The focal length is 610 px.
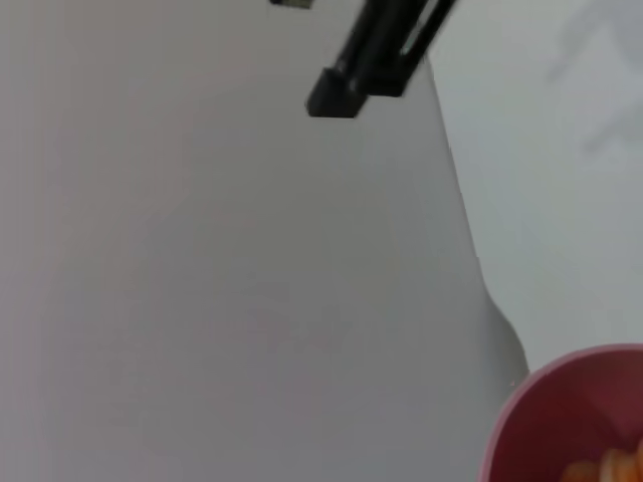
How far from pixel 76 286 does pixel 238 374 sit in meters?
0.120

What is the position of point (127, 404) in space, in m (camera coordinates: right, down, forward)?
(-0.117, 0.100, 0.384)

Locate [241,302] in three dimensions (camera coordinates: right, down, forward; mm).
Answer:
(-52, 42, 432)

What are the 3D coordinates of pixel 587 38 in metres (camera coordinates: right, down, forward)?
(0.178, -0.134, 0.403)

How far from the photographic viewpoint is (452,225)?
0.522 meters

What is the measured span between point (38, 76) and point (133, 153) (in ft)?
0.281

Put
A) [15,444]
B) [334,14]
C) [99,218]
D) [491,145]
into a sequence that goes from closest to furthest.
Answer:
[15,444]
[99,218]
[491,145]
[334,14]

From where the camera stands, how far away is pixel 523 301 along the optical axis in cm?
46.8

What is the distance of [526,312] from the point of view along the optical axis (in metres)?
0.464

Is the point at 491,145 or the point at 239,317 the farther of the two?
the point at 491,145

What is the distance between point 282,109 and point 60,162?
0.178 meters

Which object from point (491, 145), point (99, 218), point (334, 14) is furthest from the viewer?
point (334, 14)

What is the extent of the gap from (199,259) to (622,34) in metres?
0.309

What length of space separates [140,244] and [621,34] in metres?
0.338

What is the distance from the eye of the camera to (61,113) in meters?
0.442

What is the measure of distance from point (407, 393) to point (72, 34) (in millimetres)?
366

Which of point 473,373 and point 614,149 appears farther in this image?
point 473,373

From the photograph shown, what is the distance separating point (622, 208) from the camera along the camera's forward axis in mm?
382

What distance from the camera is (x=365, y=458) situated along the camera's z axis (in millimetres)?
420

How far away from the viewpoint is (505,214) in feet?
1.583

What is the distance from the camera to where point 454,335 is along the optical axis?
1.581 ft

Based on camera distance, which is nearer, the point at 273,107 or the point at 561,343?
the point at 561,343

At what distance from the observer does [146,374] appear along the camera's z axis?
394 millimetres
